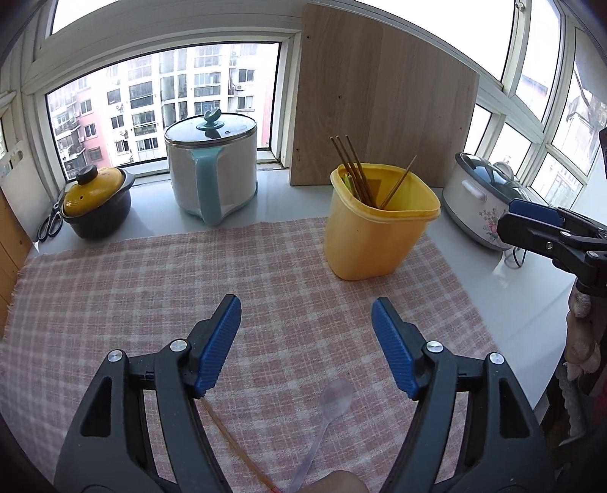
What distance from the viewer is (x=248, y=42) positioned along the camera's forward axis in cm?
36.2

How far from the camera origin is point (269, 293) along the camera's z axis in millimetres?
312

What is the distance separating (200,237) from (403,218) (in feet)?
1.01

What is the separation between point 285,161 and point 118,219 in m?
0.41

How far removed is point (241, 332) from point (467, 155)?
66.1cm

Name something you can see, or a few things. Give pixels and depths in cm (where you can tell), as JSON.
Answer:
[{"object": "yellow lid", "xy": [95, 201]}, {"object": "yellow tub", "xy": [372, 243], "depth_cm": 27.6}, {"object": "clear plastic spoon", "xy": [334, 396]}]

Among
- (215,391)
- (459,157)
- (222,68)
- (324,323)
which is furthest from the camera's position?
(459,157)

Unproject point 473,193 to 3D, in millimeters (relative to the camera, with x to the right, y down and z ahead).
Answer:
(361, -97, 396)

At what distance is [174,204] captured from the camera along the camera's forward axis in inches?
16.50

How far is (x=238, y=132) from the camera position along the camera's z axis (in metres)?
0.33

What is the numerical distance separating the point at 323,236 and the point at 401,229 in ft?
0.55

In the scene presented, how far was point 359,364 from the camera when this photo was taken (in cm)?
25.3

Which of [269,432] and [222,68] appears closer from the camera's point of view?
[269,432]

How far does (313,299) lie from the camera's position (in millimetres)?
315

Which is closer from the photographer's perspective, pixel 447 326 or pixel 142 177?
pixel 447 326

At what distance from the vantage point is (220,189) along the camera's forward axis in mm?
350

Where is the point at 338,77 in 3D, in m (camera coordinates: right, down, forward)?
(0.069, -0.327, 0.386)

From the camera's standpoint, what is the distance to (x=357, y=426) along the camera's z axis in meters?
0.20
